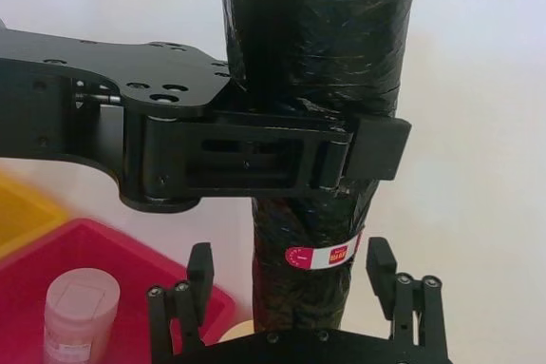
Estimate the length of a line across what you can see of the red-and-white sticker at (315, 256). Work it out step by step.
True size ≈ 2.6 cm
Edge pixels: (288, 262), (356, 248)
Size in pixels = √((356 - 288)² + (262 - 248)²) = 69 px
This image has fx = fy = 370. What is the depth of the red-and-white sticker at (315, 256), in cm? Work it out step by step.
Distance = focal length · true size / size in pixels = 370 · 2.6 / 69 = 13.9 cm
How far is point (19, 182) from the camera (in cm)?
38.5
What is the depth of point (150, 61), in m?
0.104
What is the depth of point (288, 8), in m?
0.089
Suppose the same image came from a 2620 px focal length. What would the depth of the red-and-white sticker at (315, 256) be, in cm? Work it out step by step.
Distance = focal length · true size / size in pixels = 2620 · 2.6 / 69 = 98.7 cm
